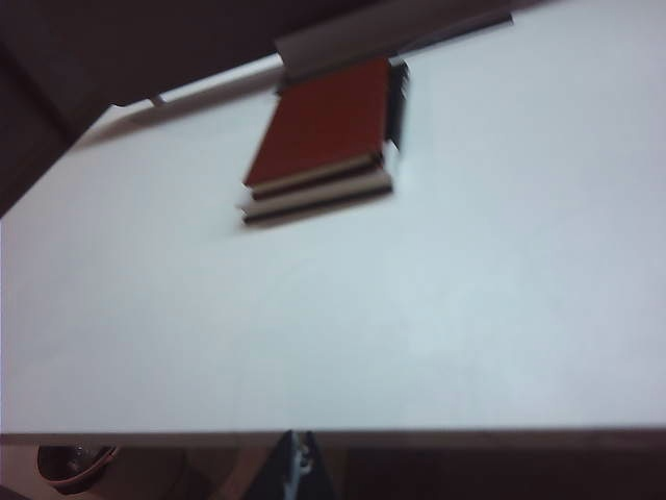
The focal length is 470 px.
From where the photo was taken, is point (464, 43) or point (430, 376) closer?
point (430, 376)

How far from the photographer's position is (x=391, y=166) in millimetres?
465

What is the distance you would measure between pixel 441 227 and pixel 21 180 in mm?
3594

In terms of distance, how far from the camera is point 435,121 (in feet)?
1.735

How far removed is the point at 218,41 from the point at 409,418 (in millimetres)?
771

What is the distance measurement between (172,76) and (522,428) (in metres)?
0.889

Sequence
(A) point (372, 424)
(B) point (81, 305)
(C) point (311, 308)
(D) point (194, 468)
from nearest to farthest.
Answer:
(A) point (372, 424), (C) point (311, 308), (B) point (81, 305), (D) point (194, 468)

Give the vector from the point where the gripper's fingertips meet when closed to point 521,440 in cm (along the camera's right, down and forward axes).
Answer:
(11.1, 6.9, 16.9)

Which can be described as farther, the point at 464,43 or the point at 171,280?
the point at 464,43

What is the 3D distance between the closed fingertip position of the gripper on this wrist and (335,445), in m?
0.236

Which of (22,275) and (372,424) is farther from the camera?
(22,275)

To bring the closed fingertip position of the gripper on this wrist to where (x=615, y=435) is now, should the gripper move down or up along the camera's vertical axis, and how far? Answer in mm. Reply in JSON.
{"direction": "down", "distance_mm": 60}

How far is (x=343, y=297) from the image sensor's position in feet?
1.265

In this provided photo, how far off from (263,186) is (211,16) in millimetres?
483

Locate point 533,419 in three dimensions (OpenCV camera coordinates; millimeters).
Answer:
(107, 94, 262)

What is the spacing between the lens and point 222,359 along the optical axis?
38.7 cm

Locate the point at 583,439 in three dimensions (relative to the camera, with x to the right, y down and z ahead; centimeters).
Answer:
(13.0, 10.1, 25.3)

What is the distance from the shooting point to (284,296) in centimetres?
41.5

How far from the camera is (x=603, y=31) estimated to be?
531 mm

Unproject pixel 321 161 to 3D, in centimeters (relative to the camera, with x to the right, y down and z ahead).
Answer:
(-1.8, -8.5, 46.5)

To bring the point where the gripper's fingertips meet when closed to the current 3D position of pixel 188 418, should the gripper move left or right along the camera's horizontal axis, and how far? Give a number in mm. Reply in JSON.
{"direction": "left", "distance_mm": 104}

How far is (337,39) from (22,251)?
1.924 ft

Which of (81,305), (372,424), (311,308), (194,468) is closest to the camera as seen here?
(372,424)

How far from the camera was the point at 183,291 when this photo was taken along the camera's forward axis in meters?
0.477

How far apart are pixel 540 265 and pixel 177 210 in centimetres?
45.0

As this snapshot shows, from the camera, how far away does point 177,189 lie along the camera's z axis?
658 millimetres

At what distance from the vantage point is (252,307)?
1.375 feet
